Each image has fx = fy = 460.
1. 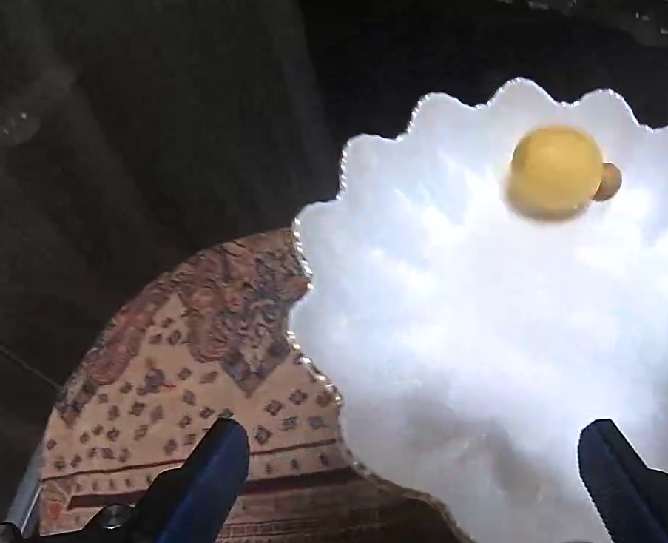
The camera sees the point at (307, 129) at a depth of 53.7 centimeters.
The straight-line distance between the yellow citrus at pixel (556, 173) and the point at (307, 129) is 35.8 centimeters.
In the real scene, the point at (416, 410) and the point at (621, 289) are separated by 14.7 centimeters, point to point.
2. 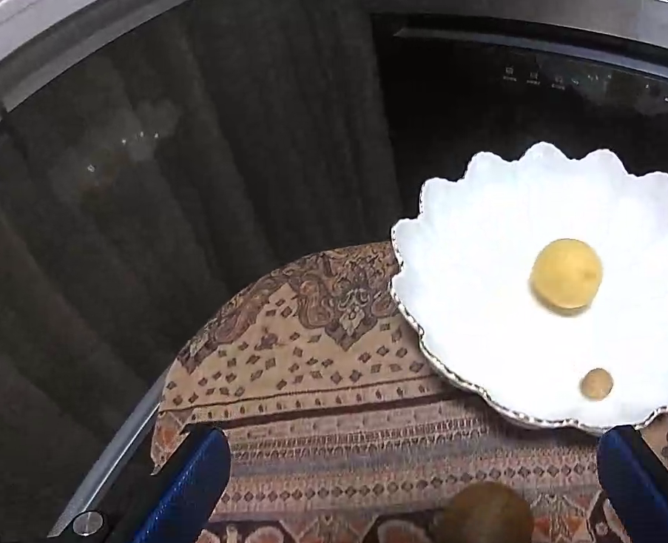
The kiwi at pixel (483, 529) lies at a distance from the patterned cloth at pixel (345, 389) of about 16.2 centimeters.
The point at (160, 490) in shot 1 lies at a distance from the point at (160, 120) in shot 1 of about 35.9 centimeters.
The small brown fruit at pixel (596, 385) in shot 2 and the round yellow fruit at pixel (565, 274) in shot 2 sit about 9.0 centimeters from each other.
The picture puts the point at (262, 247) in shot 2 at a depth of 54.6 centimeters.
